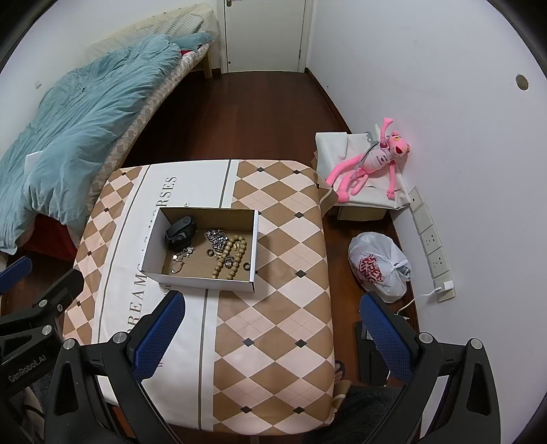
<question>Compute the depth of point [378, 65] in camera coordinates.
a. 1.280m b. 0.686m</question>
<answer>b.</answer>
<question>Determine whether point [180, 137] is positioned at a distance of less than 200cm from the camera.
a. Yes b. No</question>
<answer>a.</answer>
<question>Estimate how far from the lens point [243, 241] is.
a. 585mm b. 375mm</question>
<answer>b.</answer>
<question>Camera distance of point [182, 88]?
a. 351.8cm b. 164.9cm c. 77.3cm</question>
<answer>b.</answer>
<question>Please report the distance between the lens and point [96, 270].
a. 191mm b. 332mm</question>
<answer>b.</answer>
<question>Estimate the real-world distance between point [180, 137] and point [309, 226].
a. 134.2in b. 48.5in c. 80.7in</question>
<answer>b.</answer>
